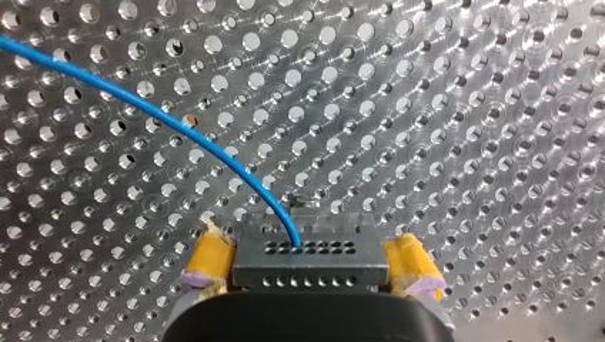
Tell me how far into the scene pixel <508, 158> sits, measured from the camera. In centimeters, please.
Depth: 25.4 cm.
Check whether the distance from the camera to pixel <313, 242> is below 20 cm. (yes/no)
Yes
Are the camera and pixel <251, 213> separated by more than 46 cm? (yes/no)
No
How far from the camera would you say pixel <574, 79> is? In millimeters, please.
It's 237 mm away.
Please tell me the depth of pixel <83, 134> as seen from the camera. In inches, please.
Roughly 9.7 in from the viewpoint.
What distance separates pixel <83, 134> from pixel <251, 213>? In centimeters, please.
Roughly 10.6 cm in a straight line.
